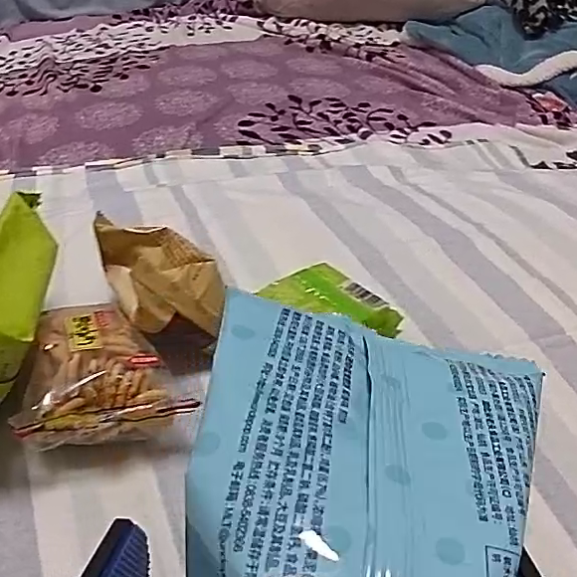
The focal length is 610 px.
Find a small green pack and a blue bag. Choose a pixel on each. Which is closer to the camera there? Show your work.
Small green pack: at (333, 296), depth ≈ 32.8 cm
Blue bag: at (363, 500), depth ≈ 9.7 cm
Depths: 9.7 < 32.8
Closer to the camera: blue bag
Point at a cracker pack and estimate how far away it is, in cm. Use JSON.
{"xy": [99, 391], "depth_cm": 24.9}
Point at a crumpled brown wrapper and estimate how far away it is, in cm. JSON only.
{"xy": [159, 277], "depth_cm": 27.9}
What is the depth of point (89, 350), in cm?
25.7
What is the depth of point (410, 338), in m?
0.341
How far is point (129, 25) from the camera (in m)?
1.125
